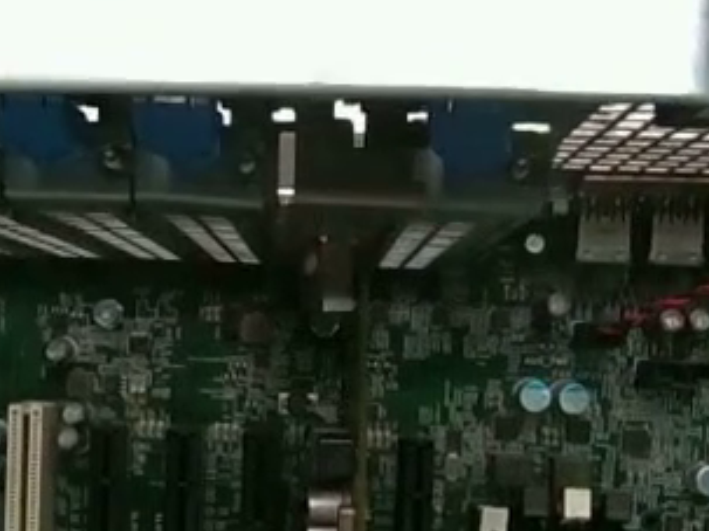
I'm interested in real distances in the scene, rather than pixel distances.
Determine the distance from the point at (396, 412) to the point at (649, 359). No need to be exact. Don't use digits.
sixty-eight millimetres
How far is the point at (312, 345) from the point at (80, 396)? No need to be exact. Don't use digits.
sixty-five millimetres
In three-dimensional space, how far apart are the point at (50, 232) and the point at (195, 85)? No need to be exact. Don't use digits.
ninety-six millimetres
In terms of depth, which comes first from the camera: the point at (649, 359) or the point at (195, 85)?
the point at (195, 85)
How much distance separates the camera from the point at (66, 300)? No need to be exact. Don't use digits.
two hundred forty-eight millimetres
